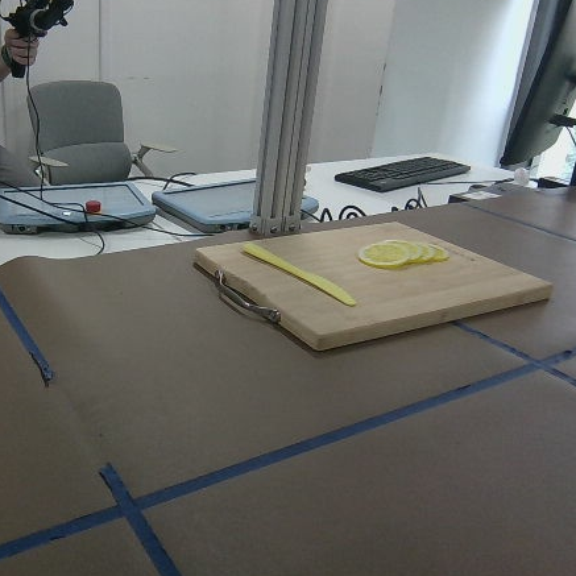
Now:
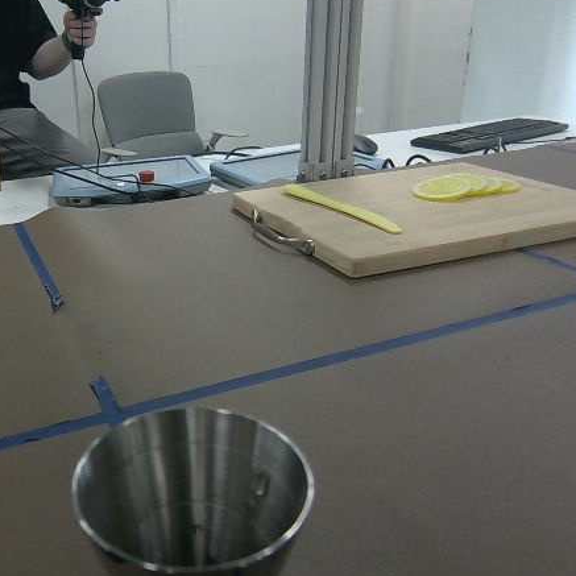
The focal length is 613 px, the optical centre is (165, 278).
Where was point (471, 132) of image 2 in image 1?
[387, 170]
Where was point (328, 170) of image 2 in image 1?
[279, 226]
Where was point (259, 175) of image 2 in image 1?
[200, 210]
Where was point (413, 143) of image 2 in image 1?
[336, 178]
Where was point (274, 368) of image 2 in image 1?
[265, 453]
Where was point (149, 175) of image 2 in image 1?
[96, 206]
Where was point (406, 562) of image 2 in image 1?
out of view
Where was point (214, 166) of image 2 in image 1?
[156, 196]
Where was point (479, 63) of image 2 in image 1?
[390, 97]
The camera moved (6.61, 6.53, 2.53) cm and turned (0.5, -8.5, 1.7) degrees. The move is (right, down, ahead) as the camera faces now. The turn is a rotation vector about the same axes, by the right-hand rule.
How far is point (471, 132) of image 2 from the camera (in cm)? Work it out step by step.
Match in image 1: (387, 170)
Lens distortion: small
Without the rotation = (387, 170) rotated by (-0.5, 8.5, -1.7) degrees = (493, 160)
Parallax in y = 160 − 132 = 28 px
Pixels from centre = 160 − 278 = -118 px
Depth = (focal length × move down − pixels from centre × move ahead) ÷ parallax = (613 × 6.53 − (-118) × 2.53) ÷ 28 = (4002.89 − (-298.54)) ÷ 28 = 4301.43 ÷ 28 = 153.6 cm
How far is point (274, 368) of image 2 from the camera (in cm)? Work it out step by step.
Match in image 1: (265, 453)
Lens distortion: small
Without the rotation = (265, 453) rotated by (-0.5, 8.5, -1.7) degrees = (367, 461)
Parallax in x = 367 − 274 = 93 px
Pixels from centre = 367 − 165 = 202 px
Depth = (focal length × move right − pixels from centre × move ahead) ÷ parallax = (613 × 6.61 − 202 × 2.53) ÷ 93 = (4051.93 − 511.06) ÷ 93 = 3540.87 ÷ 93 = 38.1 cm
